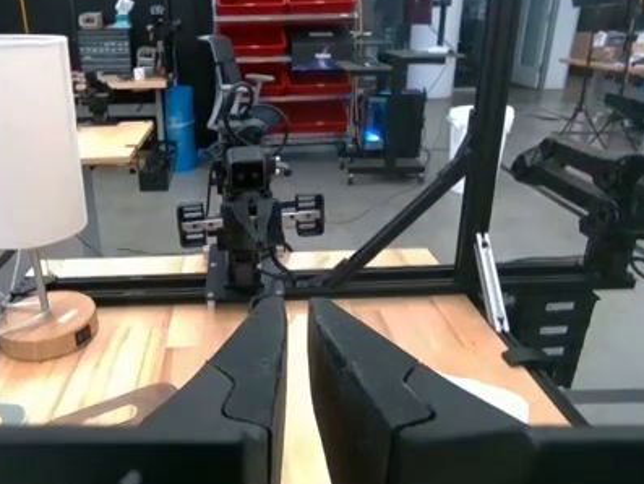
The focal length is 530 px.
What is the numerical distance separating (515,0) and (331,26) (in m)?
3.87

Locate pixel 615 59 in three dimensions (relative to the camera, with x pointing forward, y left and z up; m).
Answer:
(4.747, -2.450, 1.545)

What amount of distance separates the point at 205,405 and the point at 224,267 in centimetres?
82.4

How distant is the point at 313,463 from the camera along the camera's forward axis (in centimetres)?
54.2

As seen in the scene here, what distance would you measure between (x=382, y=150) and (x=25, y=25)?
2944 millimetres

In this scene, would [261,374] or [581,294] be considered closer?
[261,374]

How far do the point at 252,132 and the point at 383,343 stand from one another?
0.65 metres

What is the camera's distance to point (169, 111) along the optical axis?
4080 millimetres

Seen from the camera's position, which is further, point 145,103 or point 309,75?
point 309,75

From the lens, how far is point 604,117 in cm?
492.1

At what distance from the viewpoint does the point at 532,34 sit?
5.43 meters

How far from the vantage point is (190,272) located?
890 mm

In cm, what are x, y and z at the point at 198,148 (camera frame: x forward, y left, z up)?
(440.2, 106.3, 80.1)

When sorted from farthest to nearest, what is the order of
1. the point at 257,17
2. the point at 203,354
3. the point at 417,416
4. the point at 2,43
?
the point at 257,17
the point at 203,354
the point at 2,43
the point at 417,416

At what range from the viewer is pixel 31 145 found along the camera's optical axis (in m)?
0.57

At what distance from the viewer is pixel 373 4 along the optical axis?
15.074ft

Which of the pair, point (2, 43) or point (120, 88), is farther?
point (120, 88)

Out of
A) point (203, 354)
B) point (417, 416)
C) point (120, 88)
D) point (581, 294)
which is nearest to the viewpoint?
point (417, 416)

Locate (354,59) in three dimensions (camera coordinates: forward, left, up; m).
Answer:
(4.350, -0.252, 1.497)

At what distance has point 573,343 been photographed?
37.07 inches

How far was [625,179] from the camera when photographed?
0.91 metres

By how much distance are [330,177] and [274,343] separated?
4.13 m

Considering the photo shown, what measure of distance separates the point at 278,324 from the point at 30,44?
23.59 inches
